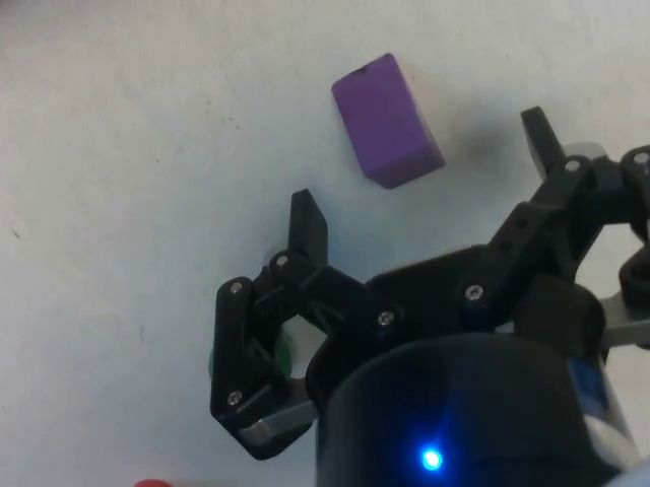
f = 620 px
<question>Figure out whether the spot at pixel (207, 415) or the spot at pixel (136, 103) is nearer the camera.</question>
<answer>spot at pixel (136, 103)</answer>
<question>Figure out whether the spot at pixel (526, 54) or the spot at pixel (50, 316) is nearer the camera.</question>
<answer>spot at pixel (526, 54)</answer>
<question>Figure out whether the spot at pixel (218, 85) or the spot at pixel (75, 399) is nearer the camera.</question>
<answer>spot at pixel (218, 85)</answer>
